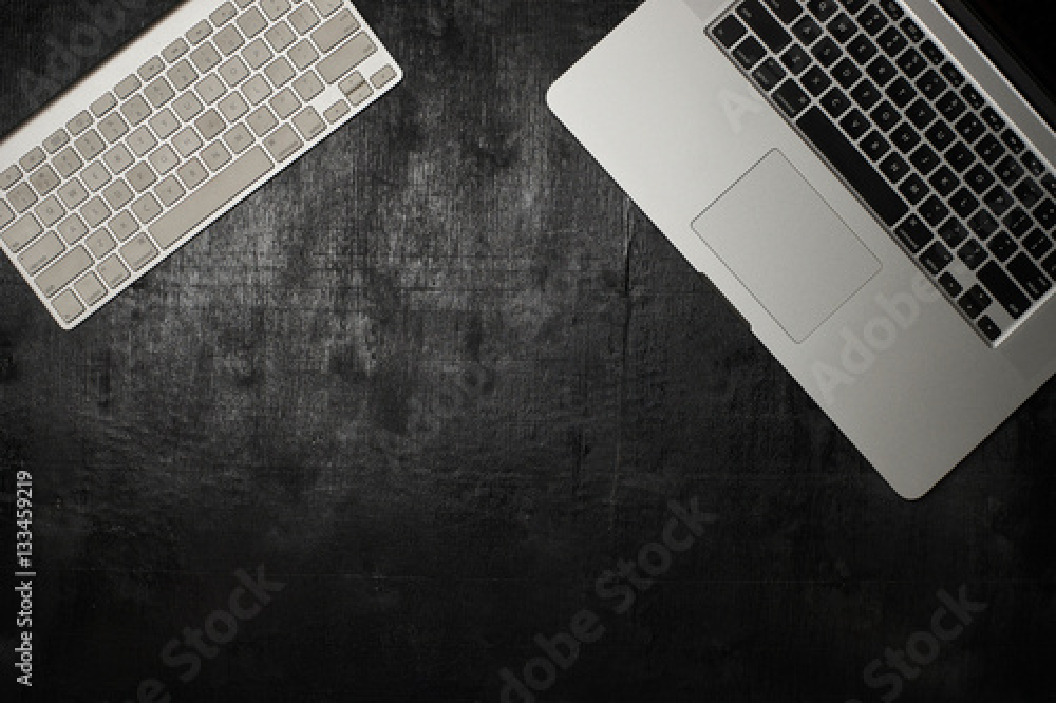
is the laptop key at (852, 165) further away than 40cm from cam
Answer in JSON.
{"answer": true}
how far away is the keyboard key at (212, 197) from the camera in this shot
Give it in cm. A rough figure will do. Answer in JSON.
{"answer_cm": 107}
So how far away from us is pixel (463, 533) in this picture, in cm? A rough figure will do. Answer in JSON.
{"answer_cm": 109}
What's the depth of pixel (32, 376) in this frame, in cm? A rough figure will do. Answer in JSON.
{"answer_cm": 108}
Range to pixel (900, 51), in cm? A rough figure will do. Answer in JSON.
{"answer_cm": 105}
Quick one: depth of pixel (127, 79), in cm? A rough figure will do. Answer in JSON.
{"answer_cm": 107}
